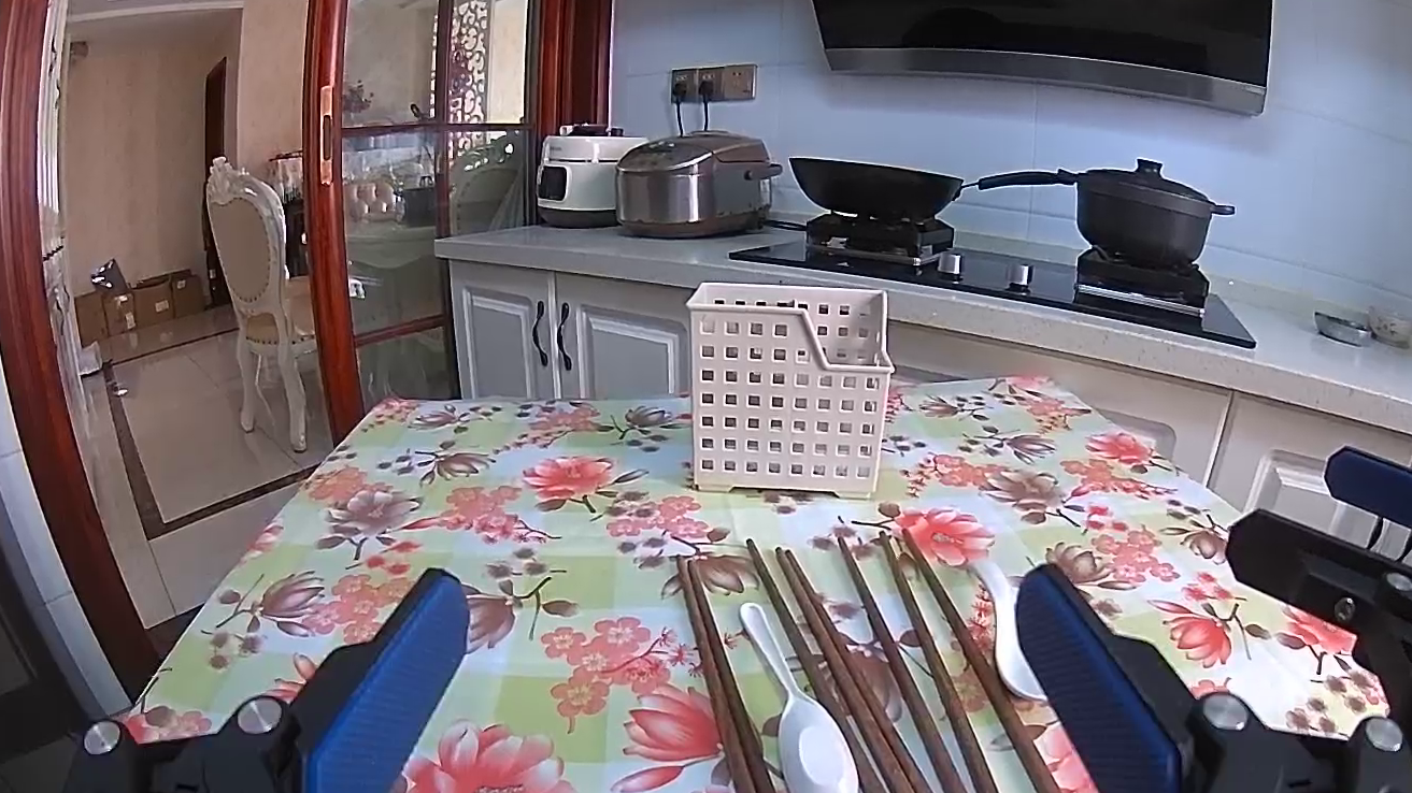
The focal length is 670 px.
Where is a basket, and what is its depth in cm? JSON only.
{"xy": [789, 368], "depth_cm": 47.1}
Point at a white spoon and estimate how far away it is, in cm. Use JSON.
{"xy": [819, 770], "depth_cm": 24.7}
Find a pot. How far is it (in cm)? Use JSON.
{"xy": [1142, 217], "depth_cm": 81.3}
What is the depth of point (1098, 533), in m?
0.45
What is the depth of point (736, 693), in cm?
30.7
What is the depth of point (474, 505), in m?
0.47
